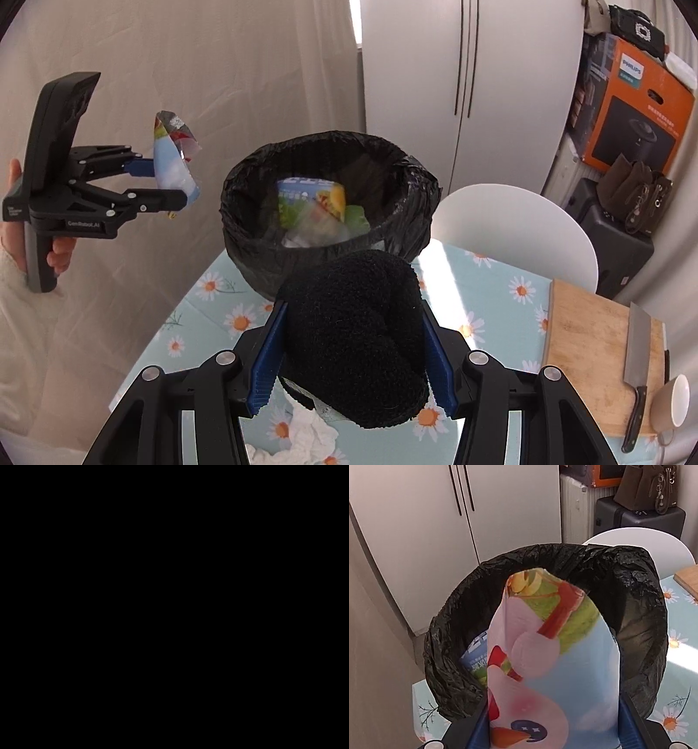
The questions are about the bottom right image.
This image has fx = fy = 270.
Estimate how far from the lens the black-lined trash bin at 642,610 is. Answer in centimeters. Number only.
28.2
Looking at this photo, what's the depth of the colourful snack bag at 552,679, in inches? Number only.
3.2
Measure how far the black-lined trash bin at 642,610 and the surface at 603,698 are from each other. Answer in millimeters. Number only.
224
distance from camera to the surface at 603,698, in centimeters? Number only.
8.7
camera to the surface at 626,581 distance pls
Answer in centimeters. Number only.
29.2
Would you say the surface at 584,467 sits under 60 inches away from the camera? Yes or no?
Yes
